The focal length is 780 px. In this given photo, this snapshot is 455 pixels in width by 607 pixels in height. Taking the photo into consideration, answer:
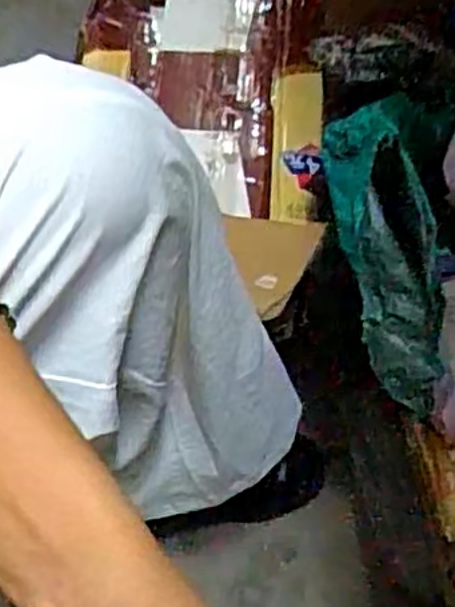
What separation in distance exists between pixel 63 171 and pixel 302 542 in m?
0.50

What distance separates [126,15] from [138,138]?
51.6 centimetres

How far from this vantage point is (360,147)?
0.57m

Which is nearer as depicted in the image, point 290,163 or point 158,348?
point 158,348

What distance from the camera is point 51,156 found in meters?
0.33

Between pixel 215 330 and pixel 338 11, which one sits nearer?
pixel 215 330

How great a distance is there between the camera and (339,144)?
1.862 ft

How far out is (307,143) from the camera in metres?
0.68

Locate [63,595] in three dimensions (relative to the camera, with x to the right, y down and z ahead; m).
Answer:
(-0.051, 0.091, 0.235)

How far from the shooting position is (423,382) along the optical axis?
59.2 cm

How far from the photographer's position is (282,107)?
70.0cm

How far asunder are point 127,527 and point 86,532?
1.3 cm

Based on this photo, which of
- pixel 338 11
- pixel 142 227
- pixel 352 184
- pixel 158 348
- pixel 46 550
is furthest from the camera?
pixel 338 11

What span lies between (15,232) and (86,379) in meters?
0.08

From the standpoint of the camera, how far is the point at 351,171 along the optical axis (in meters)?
0.57

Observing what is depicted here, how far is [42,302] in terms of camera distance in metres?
0.34

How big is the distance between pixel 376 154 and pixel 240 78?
0.21 m

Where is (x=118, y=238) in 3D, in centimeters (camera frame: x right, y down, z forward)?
(-4.7, -2.8, 34.7)

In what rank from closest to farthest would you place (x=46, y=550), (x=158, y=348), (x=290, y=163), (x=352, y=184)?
(x=46, y=550) → (x=158, y=348) → (x=352, y=184) → (x=290, y=163)

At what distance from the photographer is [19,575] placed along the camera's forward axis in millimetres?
241

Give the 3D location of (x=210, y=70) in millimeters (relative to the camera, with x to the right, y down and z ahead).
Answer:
(-15, -208, 735)

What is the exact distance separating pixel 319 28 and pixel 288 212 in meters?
0.21

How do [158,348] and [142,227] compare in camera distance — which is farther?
[158,348]
